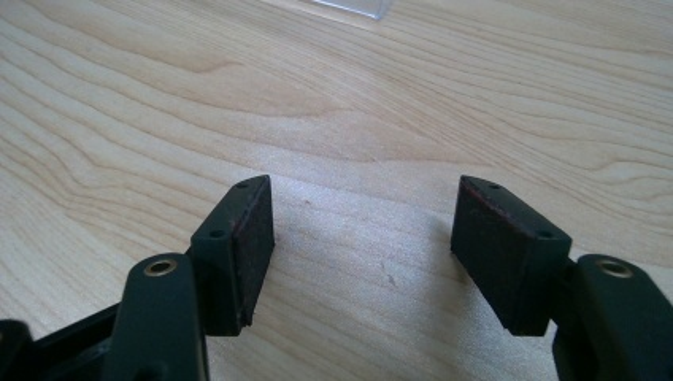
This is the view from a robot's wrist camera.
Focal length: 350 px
> When you look at this picture and think about how far things are from the camera, which would you say is nearer, the surface at (x=403, y=211) or the surface at (x=669, y=107)?
surface at (x=403, y=211)
> Quick sanity check: the surface at (x=543, y=57) more than 300 millimeters out from the camera?
No.
> Judging from the image, how far is the surface at (x=524, y=313) from the surface at (x=246, y=315)? (in mm) Just the number.
57
